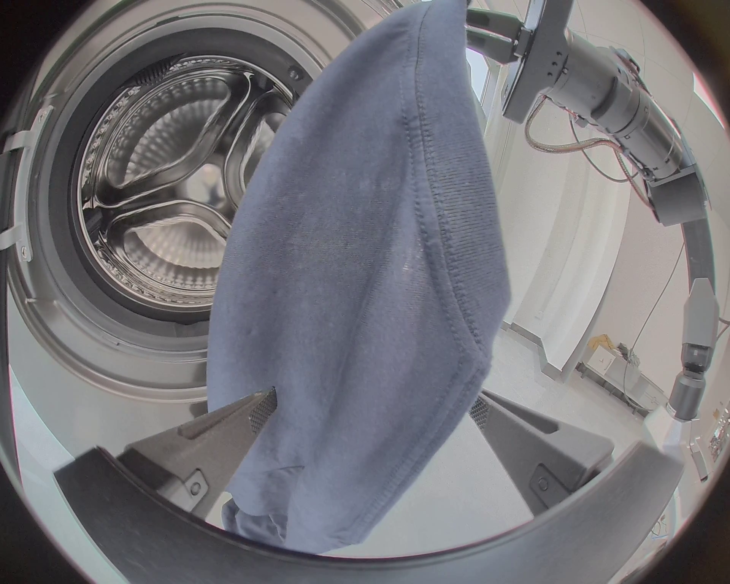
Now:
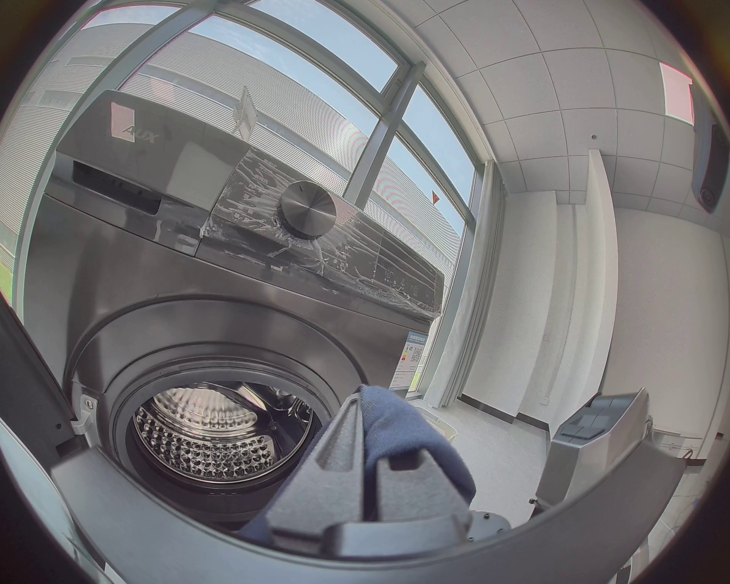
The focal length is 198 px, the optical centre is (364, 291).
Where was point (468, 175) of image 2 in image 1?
[482, 72]
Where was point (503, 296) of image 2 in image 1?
[509, 202]
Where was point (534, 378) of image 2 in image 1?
[532, 290]
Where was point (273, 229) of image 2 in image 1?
out of view
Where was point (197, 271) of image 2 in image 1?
out of view
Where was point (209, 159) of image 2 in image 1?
out of view
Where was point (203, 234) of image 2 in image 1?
out of view
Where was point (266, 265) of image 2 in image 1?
out of view
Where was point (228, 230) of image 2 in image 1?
out of view
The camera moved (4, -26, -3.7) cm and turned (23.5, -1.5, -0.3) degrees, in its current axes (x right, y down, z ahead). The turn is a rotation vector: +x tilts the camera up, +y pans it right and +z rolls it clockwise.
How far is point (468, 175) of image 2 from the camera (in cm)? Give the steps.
In image 1: (482, 72)
Lens distortion: too large to triangulate
Depth by eye ≈ 195.5 cm
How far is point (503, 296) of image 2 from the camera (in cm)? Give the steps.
In image 1: (509, 202)
Lens distortion: too large to triangulate
Depth by eye ≈ 201.1 cm
